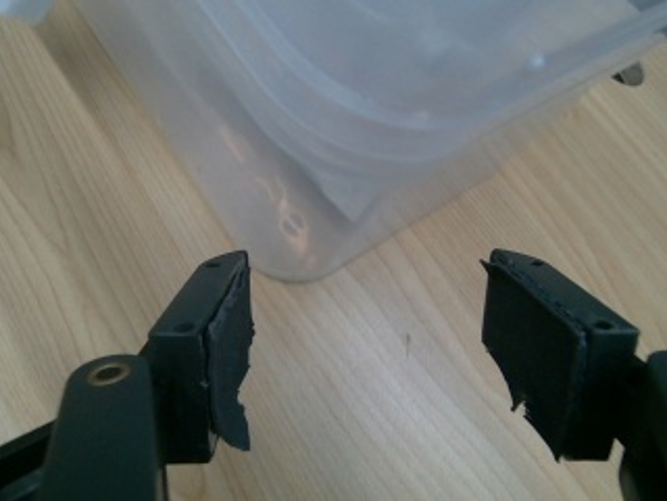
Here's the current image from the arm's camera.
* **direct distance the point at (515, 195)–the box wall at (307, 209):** 124 mm
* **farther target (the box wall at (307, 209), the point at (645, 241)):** the point at (645, 241)
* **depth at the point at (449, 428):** 191 mm
